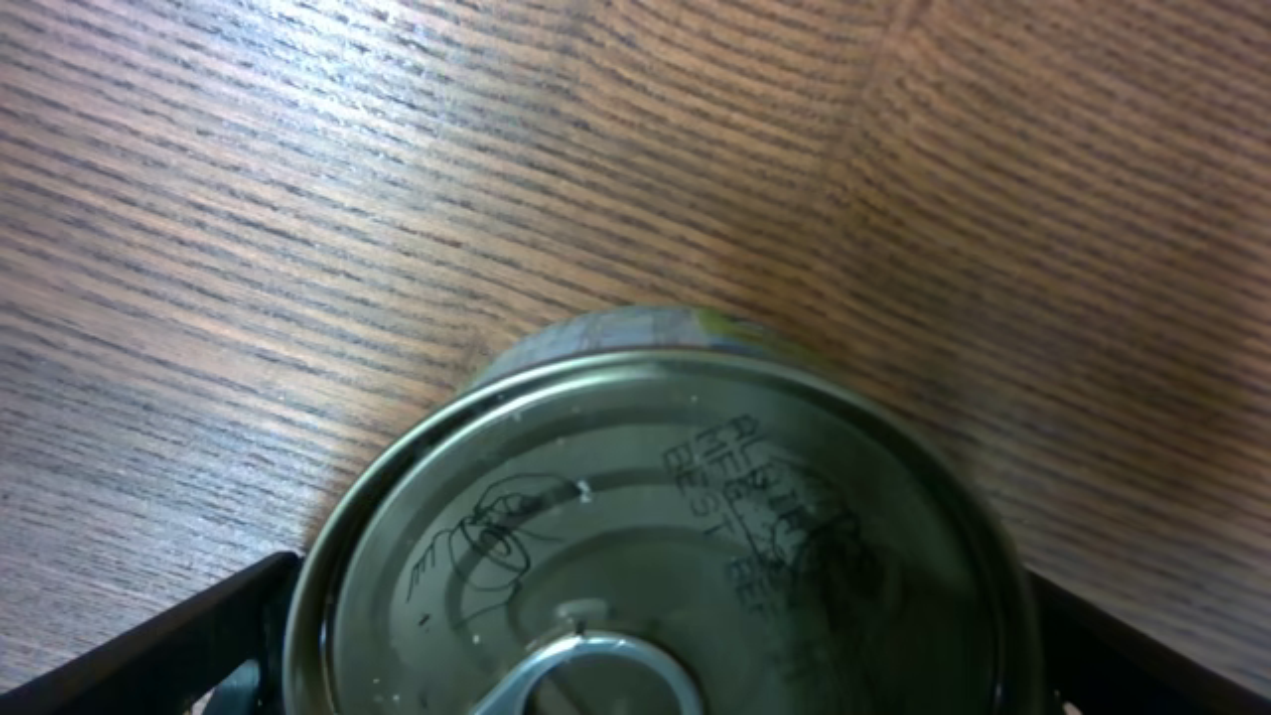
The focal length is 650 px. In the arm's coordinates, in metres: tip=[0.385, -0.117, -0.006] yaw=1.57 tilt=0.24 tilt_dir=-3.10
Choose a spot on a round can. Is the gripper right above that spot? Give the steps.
Round can: pixel (656, 493)
Going straight down, the gripper lands at: (630, 586)
Error right in the picture ≈ 0.003 m
Error up in the picture ≈ 0.025 m
Picture right, in the arm's axes = (cos(yaw), sin(yaw)) = (cos(1.57), sin(1.57)) = (0.001, 1.000)
Picture up, in the arm's axes = (-sin(yaw), cos(yaw)) = (-1.000, 0.001)
Move = error right × picture right + error up × picture up = 0.003 × (0.001, 1.000) + 0.025 × (-1.000, 0.001) = (-0.025, 0.003) m
Goal = tip + move = (0.385, -0.117) + (-0.025, 0.003) = (0.360, -0.114) m
Length of the move = √((-0.025)² + 0.003²) = 0.025 m
Lined up (within 0.02 m)? 0.025 ≥ 0.02, so no
